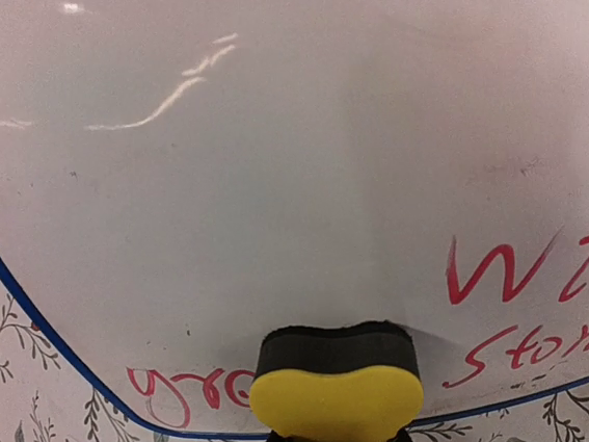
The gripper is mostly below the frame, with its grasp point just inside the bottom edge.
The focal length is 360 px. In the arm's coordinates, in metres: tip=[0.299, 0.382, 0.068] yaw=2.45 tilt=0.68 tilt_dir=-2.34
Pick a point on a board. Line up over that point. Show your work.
Board: at (234, 170)
Going straight down, the gripper lands at: (339, 427)
Error right in the image ≈ -0.019 m
Error up in the image ≈ 0.054 m
Image right, in the arm's axes = (cos(yaw), sin(yaw)) = (cos(2.45), sin(2.45)) = (-0.770, 0.638)
Image up, in the arm's axes = (-sin(yaw), cos(yaw)) = (-0.638, -0.770)
Move = error right * image right + error up * image up = -0.019 * (-0.770, 0.638) + 0.054 * (-0.638, -0.770) = (-0.020, -0.054) m
Goal = tip + move = (0.299, 0.382) + (-0.020, -0.054) = (0.279, 0.328) m
Length of the move = sqrt((-0.020)^2 + (-0.054)^2) = 0.058 m
Lined up to begin with (within 0.02 m)? 0.058 >= 0.02, so no
